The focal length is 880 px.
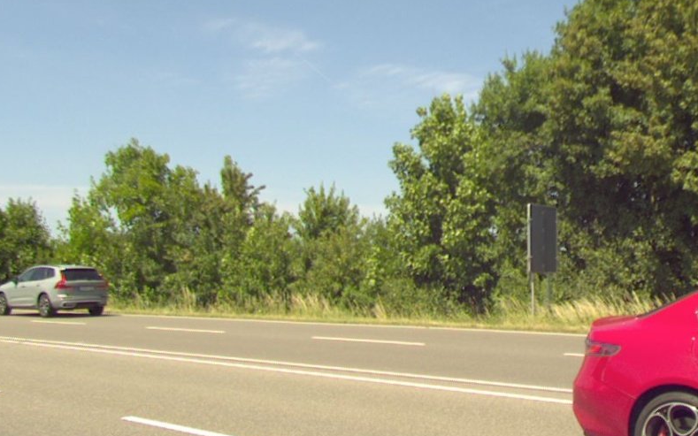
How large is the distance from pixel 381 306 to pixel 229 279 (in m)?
8.92

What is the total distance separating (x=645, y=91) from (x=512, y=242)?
6.29 metres

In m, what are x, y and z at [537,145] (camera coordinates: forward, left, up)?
(23.72, -5.16, 1.91)

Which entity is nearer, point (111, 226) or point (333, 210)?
point (333, 210)

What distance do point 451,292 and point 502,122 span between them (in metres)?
5.41

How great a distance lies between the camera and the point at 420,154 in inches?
1155

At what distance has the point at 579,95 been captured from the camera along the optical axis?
21.8 meters

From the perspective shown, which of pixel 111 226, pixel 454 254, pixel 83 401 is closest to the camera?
pixel 83 401

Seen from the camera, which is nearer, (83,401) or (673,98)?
(83,401)

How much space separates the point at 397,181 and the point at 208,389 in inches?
711

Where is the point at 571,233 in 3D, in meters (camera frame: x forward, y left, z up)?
(23.62, -6.08, -0.41)

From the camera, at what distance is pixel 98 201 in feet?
129

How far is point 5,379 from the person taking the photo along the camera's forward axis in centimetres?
1260

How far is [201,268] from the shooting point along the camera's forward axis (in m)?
34.1

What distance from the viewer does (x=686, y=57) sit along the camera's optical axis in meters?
19.4

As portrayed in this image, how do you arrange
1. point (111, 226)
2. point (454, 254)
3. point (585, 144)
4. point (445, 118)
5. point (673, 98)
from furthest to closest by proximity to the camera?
point (111, 226) → point (445, 118) → point (454, 254) → point (585, 144) → point (673, 98)

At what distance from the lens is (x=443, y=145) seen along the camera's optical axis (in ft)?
87.8

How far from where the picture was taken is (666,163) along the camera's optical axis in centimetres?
2000

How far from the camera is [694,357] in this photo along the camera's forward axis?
17.6ft

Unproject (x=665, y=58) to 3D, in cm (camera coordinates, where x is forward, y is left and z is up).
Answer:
(2039, -750, 365)

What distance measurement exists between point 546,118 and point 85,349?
14.4m

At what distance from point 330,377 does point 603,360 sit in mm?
6489

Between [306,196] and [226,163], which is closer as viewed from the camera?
[306,196]
